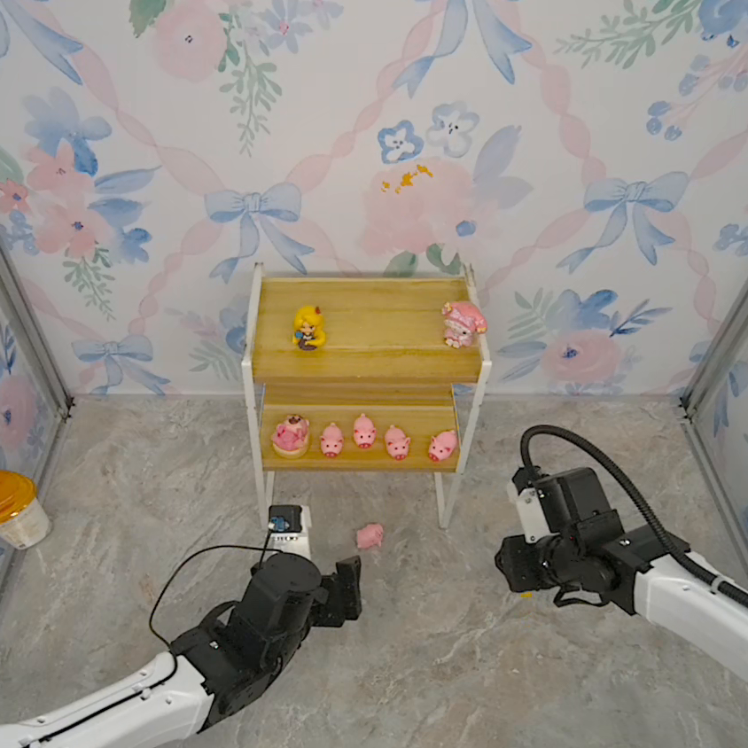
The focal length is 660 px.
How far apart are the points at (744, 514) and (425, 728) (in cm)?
69.2
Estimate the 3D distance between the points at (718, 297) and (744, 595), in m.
0.753
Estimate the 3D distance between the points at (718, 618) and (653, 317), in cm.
74.9
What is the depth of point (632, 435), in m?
1.188
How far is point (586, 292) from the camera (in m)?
1.098
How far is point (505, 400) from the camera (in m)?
1.253
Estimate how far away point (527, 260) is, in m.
1.050
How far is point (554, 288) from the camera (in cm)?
109.5
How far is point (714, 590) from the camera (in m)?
0.550
